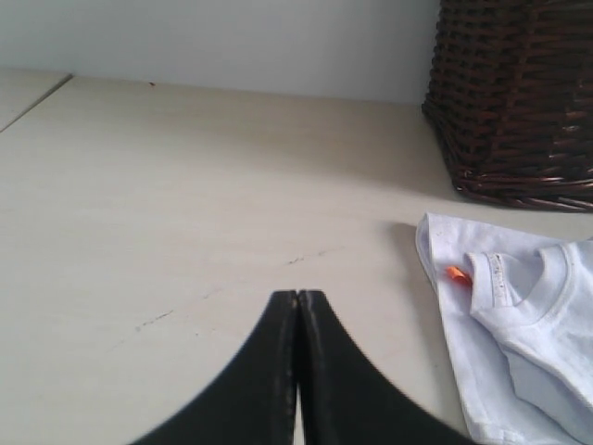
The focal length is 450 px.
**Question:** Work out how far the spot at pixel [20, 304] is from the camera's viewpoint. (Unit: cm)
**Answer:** 33.5 cm from the camera.

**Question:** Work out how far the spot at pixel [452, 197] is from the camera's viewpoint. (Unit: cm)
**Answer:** 47.9 cm from the camera.

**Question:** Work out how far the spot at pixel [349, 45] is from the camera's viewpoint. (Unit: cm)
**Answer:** 62.1 cm from the camera.

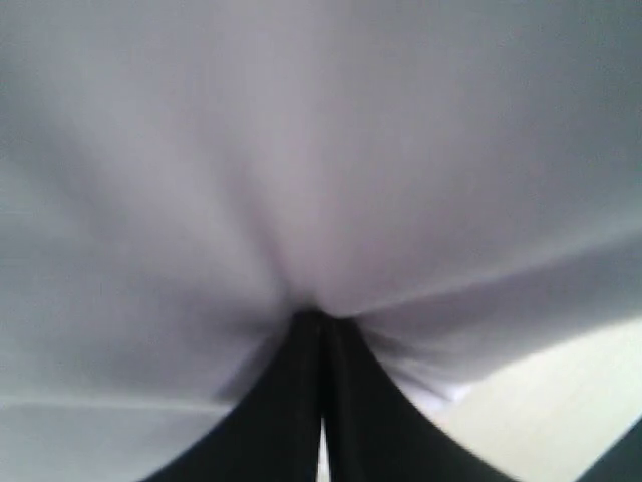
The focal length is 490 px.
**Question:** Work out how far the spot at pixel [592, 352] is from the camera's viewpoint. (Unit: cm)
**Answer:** 14.7 cm from the camera.

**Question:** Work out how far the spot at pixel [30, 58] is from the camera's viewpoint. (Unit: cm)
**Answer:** 7.8 cm from the camera.

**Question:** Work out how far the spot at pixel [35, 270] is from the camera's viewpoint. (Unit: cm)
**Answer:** 9.9 cm from the camera.

